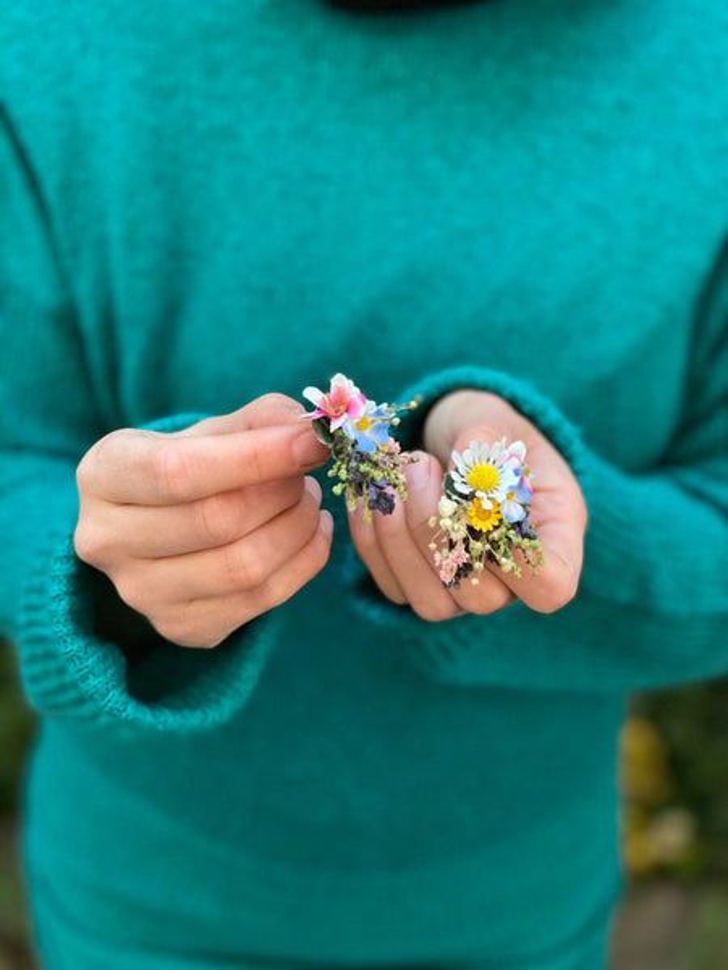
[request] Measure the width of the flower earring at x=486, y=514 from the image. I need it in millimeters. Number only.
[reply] 33
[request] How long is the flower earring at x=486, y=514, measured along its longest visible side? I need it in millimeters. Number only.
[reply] 50
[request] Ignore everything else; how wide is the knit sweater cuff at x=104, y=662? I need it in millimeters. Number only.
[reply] 93
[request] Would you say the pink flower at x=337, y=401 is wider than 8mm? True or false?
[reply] true
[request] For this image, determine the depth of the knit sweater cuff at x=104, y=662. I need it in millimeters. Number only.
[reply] 537
